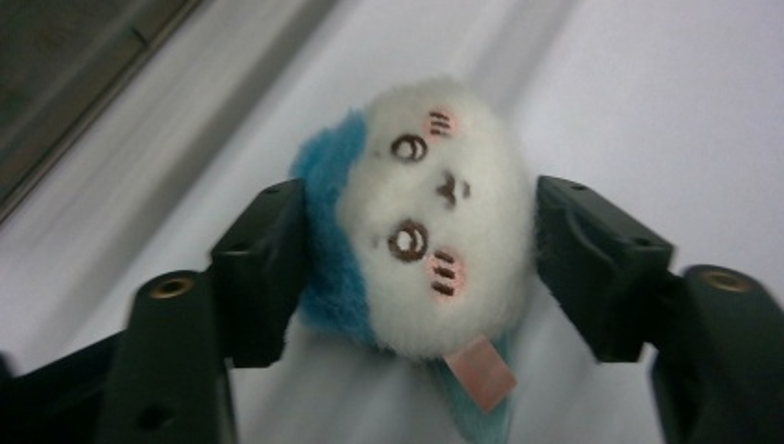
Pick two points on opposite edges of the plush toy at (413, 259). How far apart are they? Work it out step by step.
Actual span ~ 4.4 cm
Edge pixels: (313, 259), (527, 259)
Span in pixels = 527 - 313 = 214 px
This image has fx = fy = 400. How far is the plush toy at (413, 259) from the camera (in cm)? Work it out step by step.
Distance = focal length * actual span / span in pixels = 400 * 4.4 / 214 = 8.2 cm
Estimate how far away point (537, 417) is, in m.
0.101
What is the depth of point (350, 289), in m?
0.080
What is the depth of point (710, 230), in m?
0.113
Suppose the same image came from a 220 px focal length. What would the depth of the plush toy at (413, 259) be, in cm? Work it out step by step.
Distance = focal length * actual span / span in pixels = 220 * 4.4 / 214 = 4.5 cm
